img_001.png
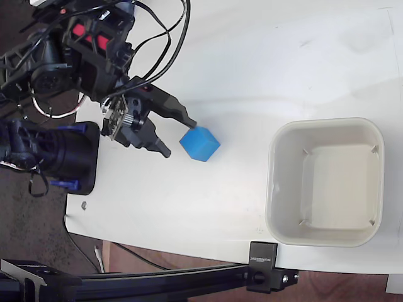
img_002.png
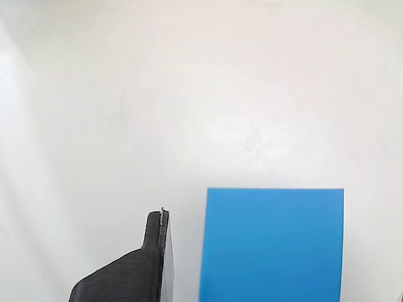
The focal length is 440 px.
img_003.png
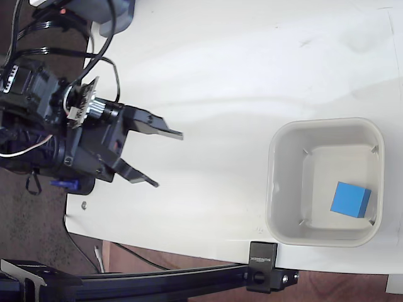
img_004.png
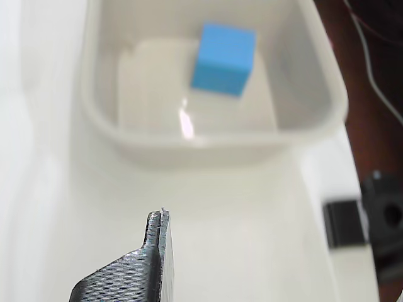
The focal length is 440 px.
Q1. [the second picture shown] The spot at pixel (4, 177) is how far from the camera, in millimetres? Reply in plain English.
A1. That's 239 millimetres.

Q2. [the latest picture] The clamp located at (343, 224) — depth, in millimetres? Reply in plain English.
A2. Looks like 376 millimetres.

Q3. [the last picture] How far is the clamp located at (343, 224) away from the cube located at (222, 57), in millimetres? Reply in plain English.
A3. About 188 millimetres apart.

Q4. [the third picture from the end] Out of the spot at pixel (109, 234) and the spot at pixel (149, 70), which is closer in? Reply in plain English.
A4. It's the spot at pixel (109, 234).

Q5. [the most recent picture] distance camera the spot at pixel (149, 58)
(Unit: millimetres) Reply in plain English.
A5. Roughly 428 millimetres.

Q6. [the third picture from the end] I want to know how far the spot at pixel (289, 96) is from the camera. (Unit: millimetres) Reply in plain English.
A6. Approximately 231 millimetres.

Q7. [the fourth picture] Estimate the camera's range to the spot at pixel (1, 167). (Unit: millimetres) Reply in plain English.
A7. I'd estimate 350 millimetres.

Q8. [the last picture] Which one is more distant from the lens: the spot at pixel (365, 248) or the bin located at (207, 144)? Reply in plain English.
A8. The spot at pixel (365, 248) lies farther out.

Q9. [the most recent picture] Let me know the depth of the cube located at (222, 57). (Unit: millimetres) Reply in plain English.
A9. Roughly 389 millimetres.

